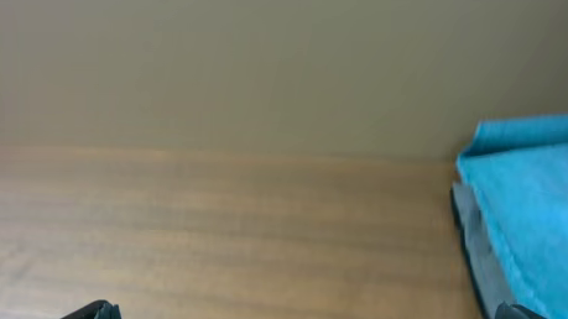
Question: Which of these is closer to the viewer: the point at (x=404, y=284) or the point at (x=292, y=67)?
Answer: Comparing the point at (x=404, y=284) with the point at (x=292, y=67), the nearer to the camera is the point at (x=404, y=284).

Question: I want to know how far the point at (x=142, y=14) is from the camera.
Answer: Seen from the camera, the point at (x=142, y=14) lies at a depth of 0.60 m.

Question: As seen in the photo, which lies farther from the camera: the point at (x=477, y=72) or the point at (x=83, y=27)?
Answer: Of the point at (x=477, y=72) and the point at (x=83, y=27), the one with the larger depth is the point at (x=83, y=27).

